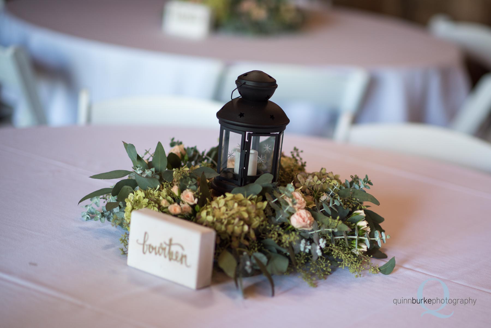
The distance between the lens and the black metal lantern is one hundred twenty-seven centimetres.
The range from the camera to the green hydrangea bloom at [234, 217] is one hundred twenty-one centimetres.
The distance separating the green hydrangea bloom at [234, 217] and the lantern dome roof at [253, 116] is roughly eighteen centimetres.
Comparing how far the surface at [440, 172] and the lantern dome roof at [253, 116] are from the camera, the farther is the surface at [440, 172].
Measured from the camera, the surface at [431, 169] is one hundred eighty-seven centimetres away.
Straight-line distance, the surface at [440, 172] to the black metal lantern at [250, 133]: seventy-five centimetres.
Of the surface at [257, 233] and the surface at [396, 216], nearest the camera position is the surface at [257, 233].
